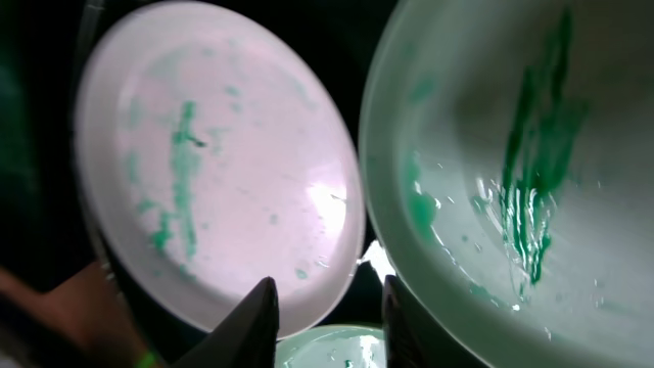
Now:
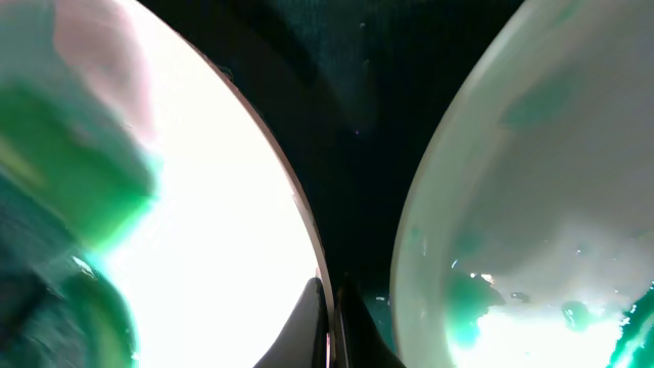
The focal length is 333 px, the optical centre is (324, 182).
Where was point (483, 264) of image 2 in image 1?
[430, 187]
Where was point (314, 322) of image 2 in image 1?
on the gripper
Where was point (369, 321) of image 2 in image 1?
on the gripper
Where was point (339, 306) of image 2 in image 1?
on the gripper
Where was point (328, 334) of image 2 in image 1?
on the gripper
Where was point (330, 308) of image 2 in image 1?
on the gripper
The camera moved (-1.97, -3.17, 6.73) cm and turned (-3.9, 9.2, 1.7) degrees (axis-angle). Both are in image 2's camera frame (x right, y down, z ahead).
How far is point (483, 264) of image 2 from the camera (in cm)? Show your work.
In image 1: (430, 187)
Lens distortion: small
With the camera's turn undone = (430, 187) rotated by (3.9, -9.2, -1.7) degrees = (373, 162)
Shift in x = 373 - 483 = -110 px
Pixels from centre = 373 - 324 = 49 px
Depth = (focal length × move right - pixels from centre × move ahead) / shift = (333 × (-1.97) - 49 × 6.73) / (-110) = (-656.01 - 329.77) / (-110) = -985.78 / (-110) = 9.0 cm
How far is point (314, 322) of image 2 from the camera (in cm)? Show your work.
In image 1: it moves with the camera, so can't triangulate
Depth by eye ≈ 6.8 cm
